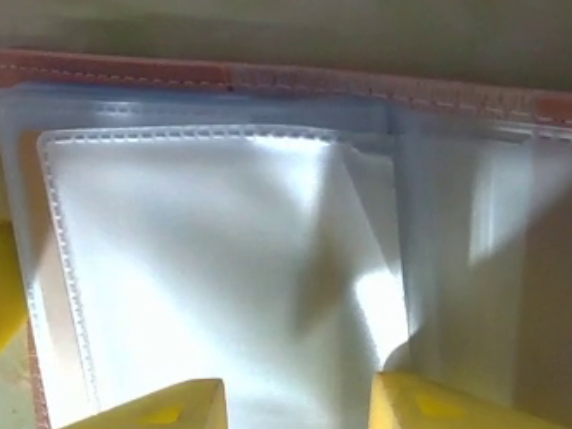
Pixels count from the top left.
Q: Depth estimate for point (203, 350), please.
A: 11.5 centimetres
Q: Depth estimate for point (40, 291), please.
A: 13.1 centimetres
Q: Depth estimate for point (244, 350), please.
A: 11.0 centimetres
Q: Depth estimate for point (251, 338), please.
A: 10.8 centimetres
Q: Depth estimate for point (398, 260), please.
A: 9.1 centimetres
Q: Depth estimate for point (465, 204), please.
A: 8.4 centimetres
